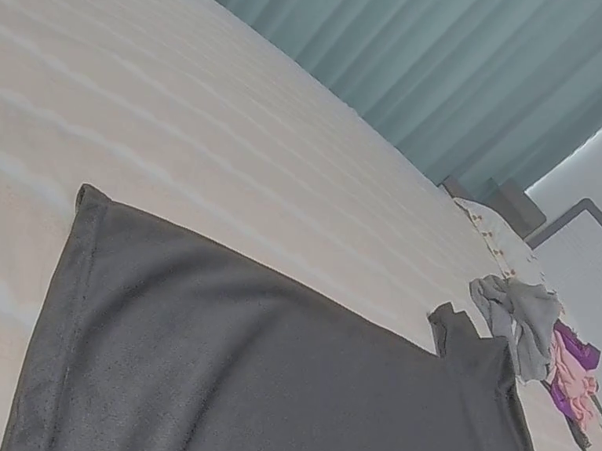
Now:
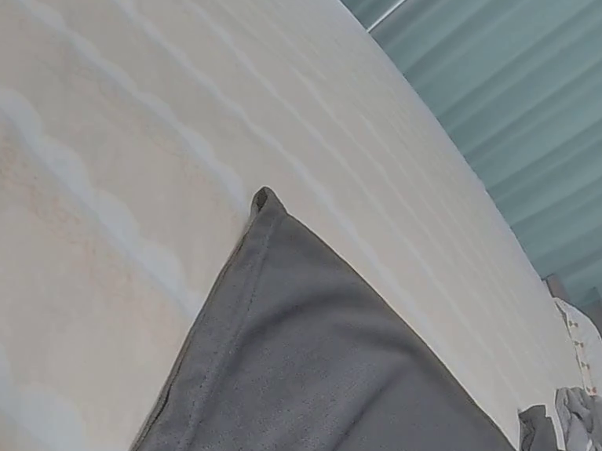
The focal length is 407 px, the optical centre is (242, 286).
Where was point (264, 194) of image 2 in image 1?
[84, 192]
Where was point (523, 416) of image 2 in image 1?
[432, 317]
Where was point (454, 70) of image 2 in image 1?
[301, 8]
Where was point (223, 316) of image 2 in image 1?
[60, 318]
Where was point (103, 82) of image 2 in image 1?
out of view
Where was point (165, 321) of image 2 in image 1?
[2, 341]
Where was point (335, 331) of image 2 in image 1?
[187, 297]
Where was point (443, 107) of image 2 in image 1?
[300, 47]
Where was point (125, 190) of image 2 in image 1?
out of view
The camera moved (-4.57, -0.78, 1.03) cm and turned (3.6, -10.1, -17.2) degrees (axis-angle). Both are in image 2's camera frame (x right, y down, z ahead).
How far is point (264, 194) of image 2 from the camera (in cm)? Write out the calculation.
Same point in image 1: (84, 192)
Lens distortion: too large to triangulate
Estimated depth ≈ 23.5 cm
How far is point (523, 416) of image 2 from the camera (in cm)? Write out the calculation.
Same point in image 1: (432, 317)
Lens distortion: too large to triangulate
Estimated depth ≈ 41.5 cm
